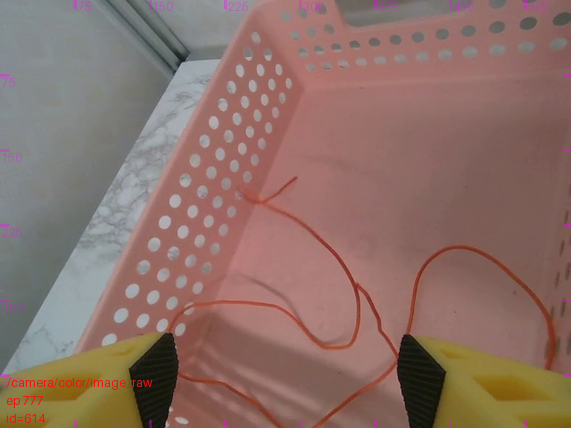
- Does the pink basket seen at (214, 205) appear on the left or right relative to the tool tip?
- The pink basket seen at (214, 205)? left.
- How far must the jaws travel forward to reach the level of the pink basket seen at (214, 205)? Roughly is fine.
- That'd be 6 inches.
